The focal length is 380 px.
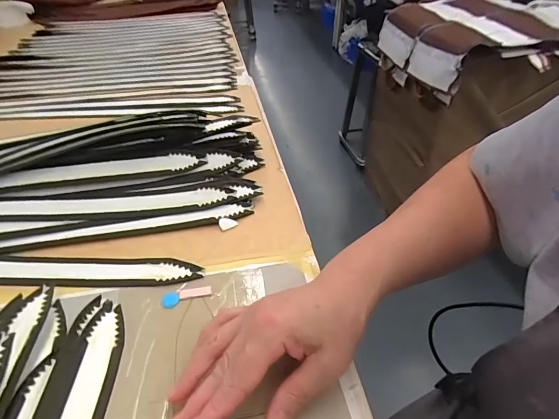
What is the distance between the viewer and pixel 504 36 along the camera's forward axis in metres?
0.99

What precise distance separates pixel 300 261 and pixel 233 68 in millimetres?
610

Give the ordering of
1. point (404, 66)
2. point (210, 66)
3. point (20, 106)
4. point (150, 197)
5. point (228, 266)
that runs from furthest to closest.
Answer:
point (404, 66) → point (210, 66) → point (20, 106) → point (150, 197) → point (228, 266)

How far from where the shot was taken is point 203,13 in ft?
4.35

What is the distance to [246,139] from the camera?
52.0 centimetres

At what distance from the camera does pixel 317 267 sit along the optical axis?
0.39 metres

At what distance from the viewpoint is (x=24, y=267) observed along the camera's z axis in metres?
0.38

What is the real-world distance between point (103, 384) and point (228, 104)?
529mm

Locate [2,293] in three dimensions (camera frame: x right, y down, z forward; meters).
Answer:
(-0.263, 0.080, 0.358)

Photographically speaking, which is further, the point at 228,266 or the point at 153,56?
the point at 153,56

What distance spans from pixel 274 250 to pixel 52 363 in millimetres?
218

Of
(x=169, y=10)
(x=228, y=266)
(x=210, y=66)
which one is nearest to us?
(x=228, y=266)

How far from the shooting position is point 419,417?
1.435 ft

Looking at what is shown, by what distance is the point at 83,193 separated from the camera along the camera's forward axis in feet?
1.47

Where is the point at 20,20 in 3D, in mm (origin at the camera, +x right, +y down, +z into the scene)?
(-889, -648, 1298)

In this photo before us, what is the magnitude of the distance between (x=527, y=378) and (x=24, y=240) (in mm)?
472

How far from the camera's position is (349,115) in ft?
7.21

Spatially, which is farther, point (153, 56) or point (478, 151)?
point (153, 56)

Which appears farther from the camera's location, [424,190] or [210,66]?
[210,66]

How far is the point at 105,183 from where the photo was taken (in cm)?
45.8

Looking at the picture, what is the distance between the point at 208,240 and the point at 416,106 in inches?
38.97

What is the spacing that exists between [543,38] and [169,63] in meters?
0.98

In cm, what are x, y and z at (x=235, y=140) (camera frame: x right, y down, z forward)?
(-5.9, -9.2, 50.6)
